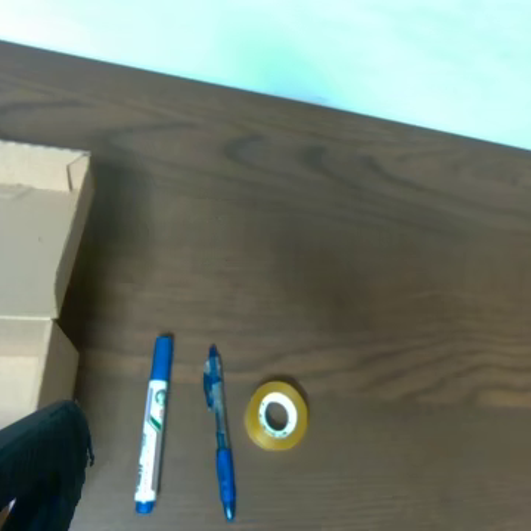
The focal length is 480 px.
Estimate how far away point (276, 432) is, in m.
0.41
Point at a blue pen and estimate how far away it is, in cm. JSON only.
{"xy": [211, 368], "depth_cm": 43.2}
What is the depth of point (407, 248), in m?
0.54
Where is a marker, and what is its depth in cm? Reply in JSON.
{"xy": [155, 404], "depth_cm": 39.9}
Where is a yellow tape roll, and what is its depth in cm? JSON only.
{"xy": [273, 437], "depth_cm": 40.9}
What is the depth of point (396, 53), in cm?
52.7
